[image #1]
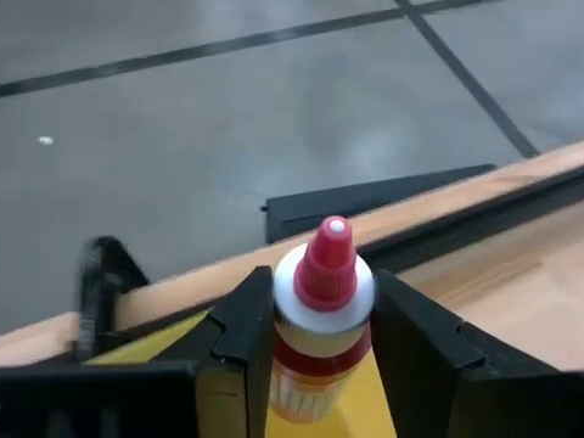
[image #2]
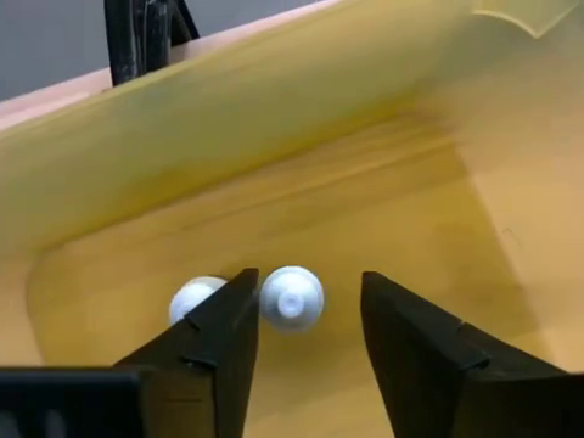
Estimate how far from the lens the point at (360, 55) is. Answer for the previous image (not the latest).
5.5 ft.
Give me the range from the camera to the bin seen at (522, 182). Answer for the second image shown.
0.5 ft.
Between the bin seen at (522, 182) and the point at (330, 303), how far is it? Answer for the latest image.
0.3 ft.
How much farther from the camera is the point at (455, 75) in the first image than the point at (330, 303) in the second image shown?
4.9 ft.
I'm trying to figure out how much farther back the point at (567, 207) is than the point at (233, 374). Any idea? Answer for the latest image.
0.2 ft.
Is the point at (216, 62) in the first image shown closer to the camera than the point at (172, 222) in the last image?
No.
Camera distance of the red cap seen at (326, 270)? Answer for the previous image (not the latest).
0.3 ft.
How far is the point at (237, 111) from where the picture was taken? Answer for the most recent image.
0.3 ft.
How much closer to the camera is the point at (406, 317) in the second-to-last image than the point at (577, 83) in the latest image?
0.2 ft.
